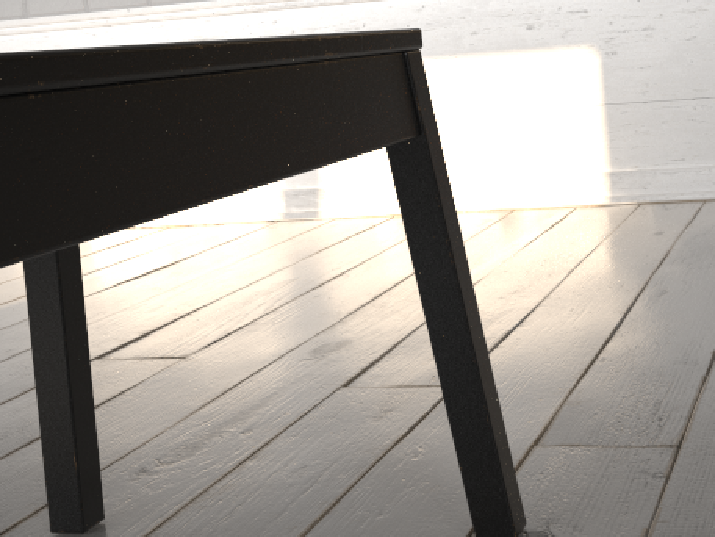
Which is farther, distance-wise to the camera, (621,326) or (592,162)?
(592,162)

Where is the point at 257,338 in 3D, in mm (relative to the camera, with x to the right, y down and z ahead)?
(-156, 107, 2236)

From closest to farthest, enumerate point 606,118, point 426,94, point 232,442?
1. point 426,94
2. point 232,442
3. point 606,118

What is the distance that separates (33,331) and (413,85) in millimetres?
453

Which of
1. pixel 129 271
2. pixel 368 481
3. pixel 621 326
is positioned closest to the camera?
pixel 368 481

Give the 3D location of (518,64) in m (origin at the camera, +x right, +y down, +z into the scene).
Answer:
(0.40, -0.51, 3.45)

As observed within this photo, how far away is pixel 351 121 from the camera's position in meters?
1.01

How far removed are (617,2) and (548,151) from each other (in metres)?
0.41

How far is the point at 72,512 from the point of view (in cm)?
140

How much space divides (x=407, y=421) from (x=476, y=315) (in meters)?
0.47

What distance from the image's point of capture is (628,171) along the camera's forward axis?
11.1 ft

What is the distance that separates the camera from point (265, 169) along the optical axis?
863 millimetres

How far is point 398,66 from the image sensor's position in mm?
1124

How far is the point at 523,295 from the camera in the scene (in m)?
2.37

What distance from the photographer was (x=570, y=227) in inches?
122

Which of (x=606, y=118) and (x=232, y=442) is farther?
(x=606, y=118)

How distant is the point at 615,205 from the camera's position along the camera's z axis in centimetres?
336

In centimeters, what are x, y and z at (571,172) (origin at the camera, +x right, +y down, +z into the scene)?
(54, -24, 345)

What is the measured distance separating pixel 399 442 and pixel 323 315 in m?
0.79

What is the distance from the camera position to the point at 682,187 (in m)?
3.35

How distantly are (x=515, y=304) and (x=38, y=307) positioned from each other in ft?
3.62

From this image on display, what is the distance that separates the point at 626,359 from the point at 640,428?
1.01 ft

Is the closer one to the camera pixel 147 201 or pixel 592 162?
pixel 147 201
